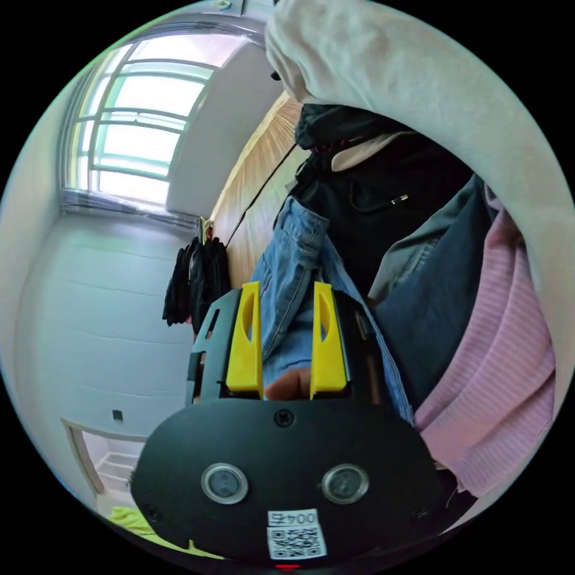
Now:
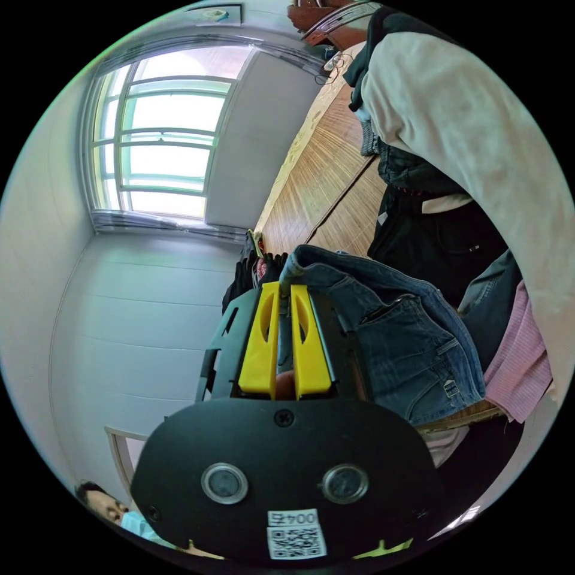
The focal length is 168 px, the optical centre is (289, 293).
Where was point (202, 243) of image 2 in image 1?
[160, 230]
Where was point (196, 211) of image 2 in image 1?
[159, 197]
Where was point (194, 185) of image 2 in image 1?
[160, 169]
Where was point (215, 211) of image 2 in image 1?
[176, 197]
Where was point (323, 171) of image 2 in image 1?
[266, 155]
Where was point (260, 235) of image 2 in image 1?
[210, 224]
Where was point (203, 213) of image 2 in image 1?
[165, 199]
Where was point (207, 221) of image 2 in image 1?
[167, 208]
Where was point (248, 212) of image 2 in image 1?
[205, 201]
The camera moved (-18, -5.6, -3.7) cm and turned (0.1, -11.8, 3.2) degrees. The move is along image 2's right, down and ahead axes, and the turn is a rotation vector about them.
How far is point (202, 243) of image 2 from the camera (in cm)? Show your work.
Same point in image 1: (160, 230)
Lens distortion: too large to triangulate
Estimated depth: about 269.3 cm
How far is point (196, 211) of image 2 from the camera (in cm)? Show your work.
Same point in image 1: (159, 197)
Lens distortion: too large to triangulate
Estimated depth: about 238.4 cm
